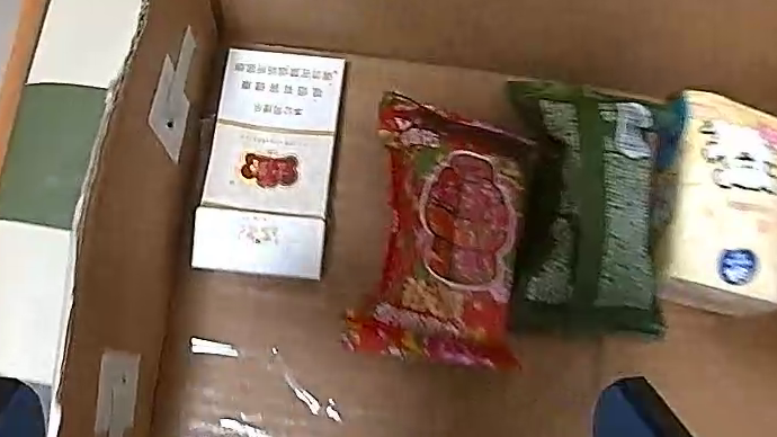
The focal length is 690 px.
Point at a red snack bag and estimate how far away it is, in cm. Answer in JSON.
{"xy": [449, 233], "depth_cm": 28.3}
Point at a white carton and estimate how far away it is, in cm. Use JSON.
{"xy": [271, 166], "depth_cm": 30.9}
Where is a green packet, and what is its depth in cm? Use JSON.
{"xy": [591, 212], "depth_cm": 27.0}
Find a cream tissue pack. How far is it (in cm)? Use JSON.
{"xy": [733, 205], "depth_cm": 26.8}
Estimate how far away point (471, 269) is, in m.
0.283
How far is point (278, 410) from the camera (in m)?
0.294
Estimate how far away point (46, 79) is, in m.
0.346
